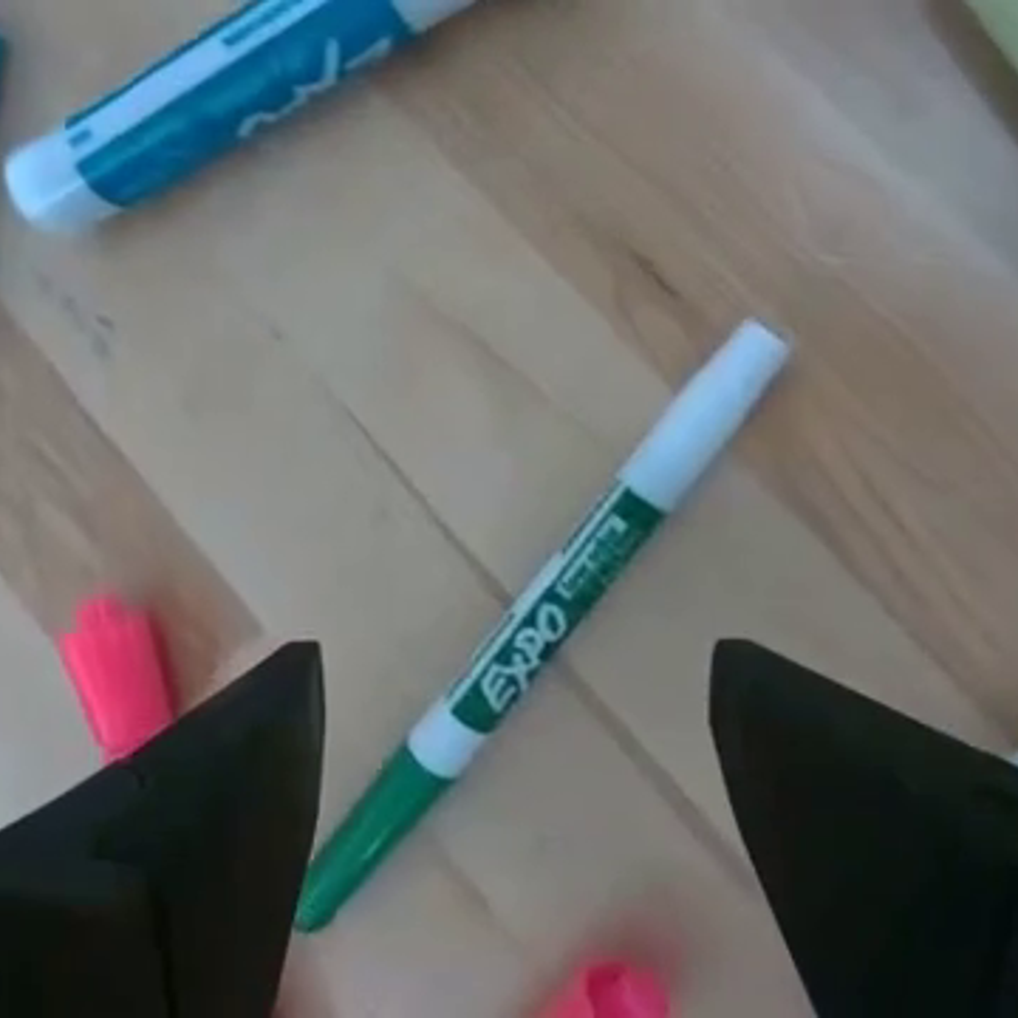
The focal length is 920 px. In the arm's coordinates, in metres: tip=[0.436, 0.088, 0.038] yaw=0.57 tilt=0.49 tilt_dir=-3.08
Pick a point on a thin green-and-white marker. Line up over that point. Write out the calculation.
Thin green-and-white marker: pixel (583, 578)
Going straight down, the gripper lands at: (603, 601)
Error right in the image ≈ -0.003 m
Error up in the image ≈ 0.003 m
Image right, in the arm's axes = (cos(yaw), sin(yaw)) = (cos(0.57), sin(0.57)) = (0.842, 0.540)
Image up, in the arm's axes = (-sin(yaw), cos(yaw)) = (-0.540, 0.842)
Move = error right × image right + error up × image up = -0.003 × (0.842, 0.540) + 0.003 × (-0.540, 0.842) = (-0.004, 0.001) m
Goal = tip + move = (0.436, 0.088) + (-0.004, 0.001) = (0.432, 0.089) m
Length of the move = √((-0.004)² + 0.001²) = 0.004 m
Lined up before the move (within 0.02 m)? 0.004 < 0.02, so yes
